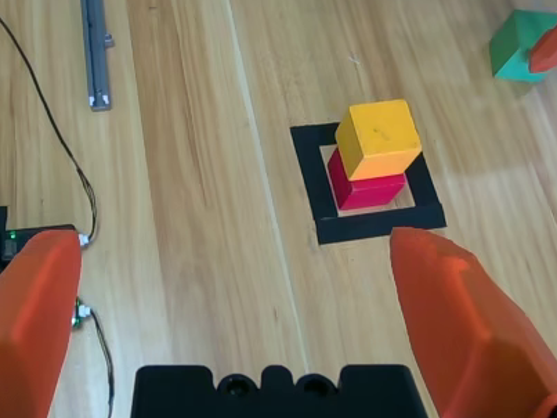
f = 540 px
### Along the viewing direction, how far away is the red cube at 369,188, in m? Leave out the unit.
0.395

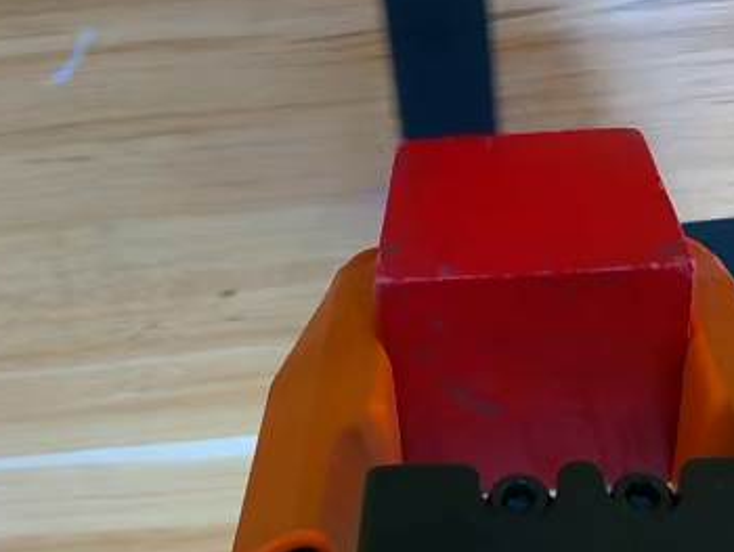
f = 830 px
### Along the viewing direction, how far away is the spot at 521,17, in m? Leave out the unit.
0.148

